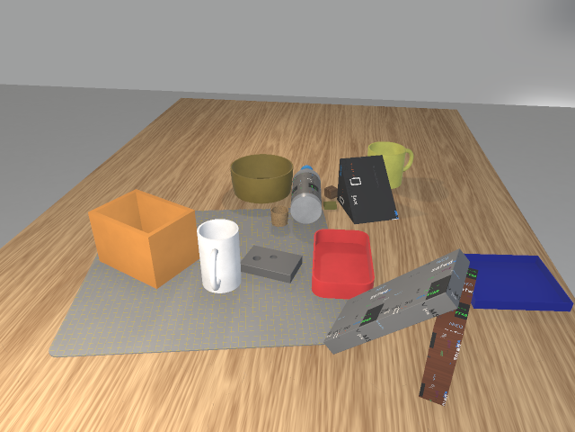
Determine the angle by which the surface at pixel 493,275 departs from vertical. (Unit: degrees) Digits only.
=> 90
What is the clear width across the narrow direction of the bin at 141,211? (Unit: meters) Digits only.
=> 0.09
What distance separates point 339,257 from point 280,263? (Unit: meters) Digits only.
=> 0.11
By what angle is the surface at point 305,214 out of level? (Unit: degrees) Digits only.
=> 90
